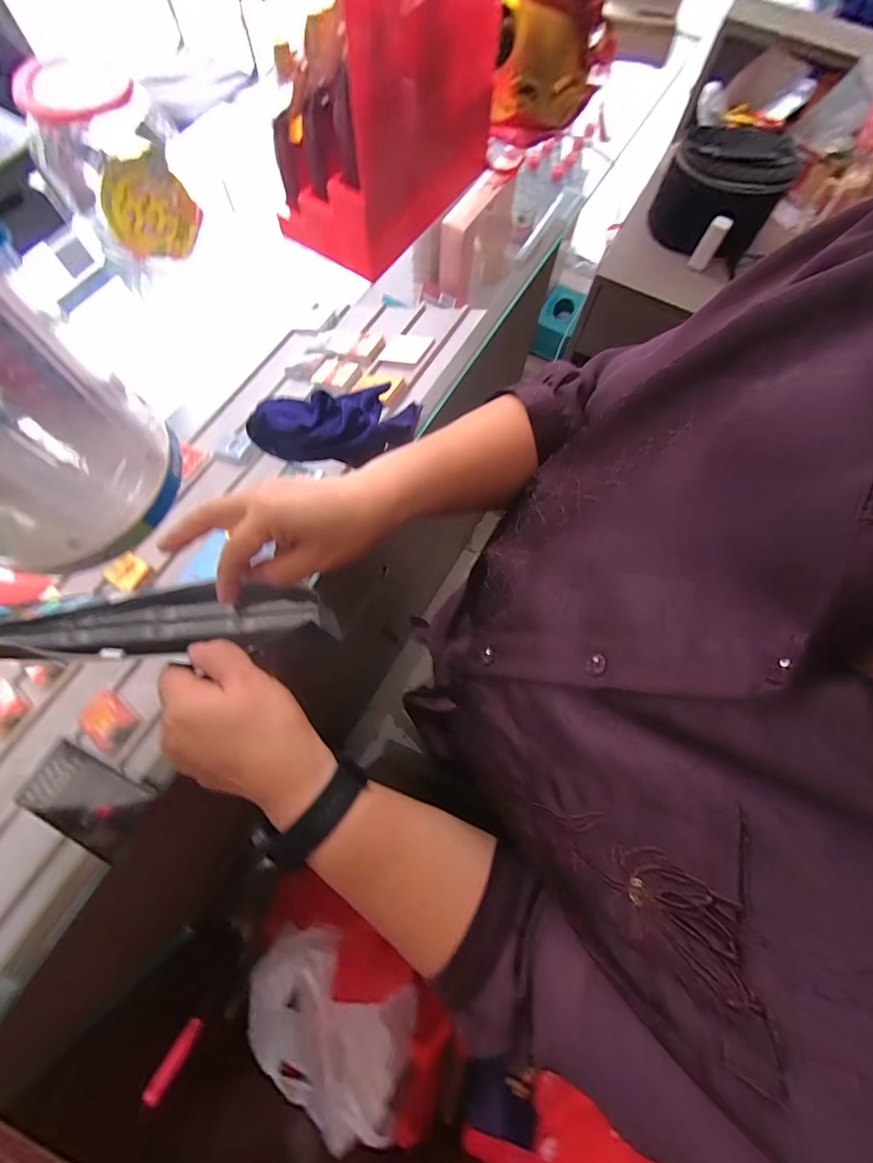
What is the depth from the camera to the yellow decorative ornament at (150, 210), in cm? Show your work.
Opposite edges: (150, 146), (150, 258)
True size across the view ≈ 12.1 cm
Apparent size = 258 - 146 = 112 px
Focal length ≈ 430 px
Distance from the camera = focal length · true size / apparent size = 430 · 12.1 / 112 = 46.5 cm
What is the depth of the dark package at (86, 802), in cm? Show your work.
Opposite edges: (39, 765), (135, 828)
True size across the view ≈ 9.4 cm
Apparent size = √((135 - 39)² + (828 - 765)²) = 115 px
Distance from the camera = focal length · true size / apparent size = 430 · 9.4 / 115 = 35.1 cm
